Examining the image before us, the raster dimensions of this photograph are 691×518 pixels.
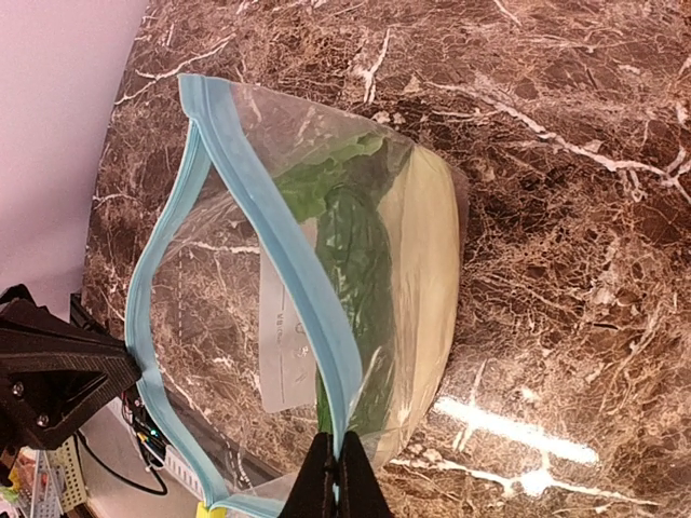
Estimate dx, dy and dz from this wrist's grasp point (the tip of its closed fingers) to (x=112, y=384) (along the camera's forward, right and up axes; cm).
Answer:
(4.3, -9.8, -0.3)

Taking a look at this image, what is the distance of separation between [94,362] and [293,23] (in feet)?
1.106

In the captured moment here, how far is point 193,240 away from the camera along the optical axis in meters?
0.373

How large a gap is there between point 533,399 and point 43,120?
28.36 inches

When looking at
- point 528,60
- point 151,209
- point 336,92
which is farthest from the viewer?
point 151,209

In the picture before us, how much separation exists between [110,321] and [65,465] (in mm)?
432

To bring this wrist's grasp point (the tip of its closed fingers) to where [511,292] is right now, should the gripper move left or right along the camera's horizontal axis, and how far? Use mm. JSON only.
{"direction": "right", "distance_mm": 113}

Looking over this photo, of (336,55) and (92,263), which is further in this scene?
(92,263)

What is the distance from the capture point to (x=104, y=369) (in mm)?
132

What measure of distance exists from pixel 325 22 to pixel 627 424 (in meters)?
0.403

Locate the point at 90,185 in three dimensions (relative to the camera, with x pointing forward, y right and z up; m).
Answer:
(0.533, -0.424, 0.129)

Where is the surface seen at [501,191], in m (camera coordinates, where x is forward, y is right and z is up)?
(0.223, 0.109, 0.045)

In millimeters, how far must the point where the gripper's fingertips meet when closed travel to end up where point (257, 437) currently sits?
274

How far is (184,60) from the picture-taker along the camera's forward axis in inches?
15.77

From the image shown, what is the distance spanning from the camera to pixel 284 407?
309 mm

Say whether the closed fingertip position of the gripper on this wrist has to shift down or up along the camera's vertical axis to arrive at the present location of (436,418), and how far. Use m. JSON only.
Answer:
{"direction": "down", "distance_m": 0.062}

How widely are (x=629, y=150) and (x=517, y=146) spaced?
7.9 centimetres

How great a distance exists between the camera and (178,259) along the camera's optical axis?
1.268ft

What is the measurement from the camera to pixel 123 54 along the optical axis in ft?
1.682

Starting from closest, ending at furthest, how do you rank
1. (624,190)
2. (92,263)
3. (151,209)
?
(624,190)
(151,209)
(92,263)

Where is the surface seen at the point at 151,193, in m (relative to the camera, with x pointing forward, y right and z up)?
(0.420, -0.230, 0.082)

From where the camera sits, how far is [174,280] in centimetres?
39.0

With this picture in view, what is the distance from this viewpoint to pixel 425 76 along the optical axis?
0.249m

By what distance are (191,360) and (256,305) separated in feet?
0.399

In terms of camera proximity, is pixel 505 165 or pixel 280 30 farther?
pixel 280 30

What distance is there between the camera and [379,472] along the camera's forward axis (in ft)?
0.864
